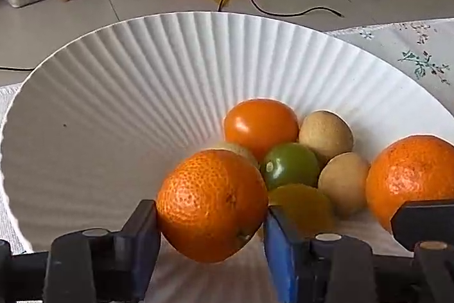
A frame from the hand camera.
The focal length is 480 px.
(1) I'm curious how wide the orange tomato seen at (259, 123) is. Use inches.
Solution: The orange tomato seen at (259, 123) is roughly 1.2 inches across.
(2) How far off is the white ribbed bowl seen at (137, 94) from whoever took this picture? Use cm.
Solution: The camera is separated from the white ribbed bowl seen at (137, 94) by 22.8 centimetres.
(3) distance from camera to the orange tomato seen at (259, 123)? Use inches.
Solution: The estimated depth of the orange tomato seen at (259, 123) from the camera is 8.4 inches.
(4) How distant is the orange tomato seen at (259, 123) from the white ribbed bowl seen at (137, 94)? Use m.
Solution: The direct distance between the white ribbed bowl seen at (137, 94) and the orange tomato seen at (259, 123) works out to 0.060 metres.
